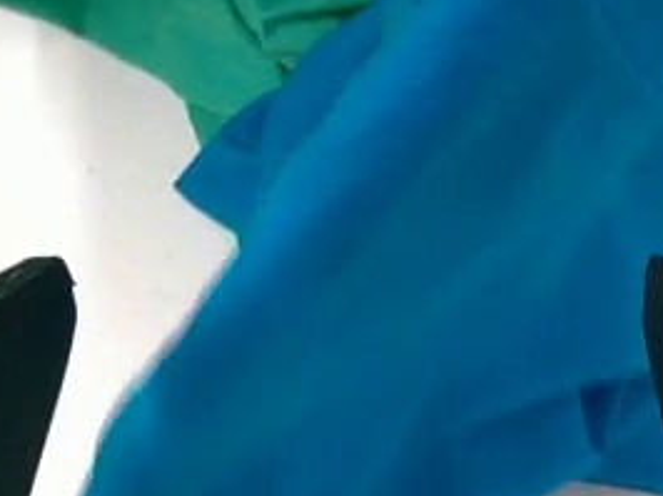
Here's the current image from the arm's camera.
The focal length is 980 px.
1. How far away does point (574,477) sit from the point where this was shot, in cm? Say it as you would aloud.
Thirty-one centimetres.
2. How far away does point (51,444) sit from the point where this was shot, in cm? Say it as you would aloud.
Fifty-five centimetres.
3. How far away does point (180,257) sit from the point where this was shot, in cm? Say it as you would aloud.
Forty-eight centimetres.
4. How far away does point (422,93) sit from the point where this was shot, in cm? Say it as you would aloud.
Thirteen centimetres.
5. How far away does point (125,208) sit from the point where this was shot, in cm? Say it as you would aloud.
Fifty centimetres.
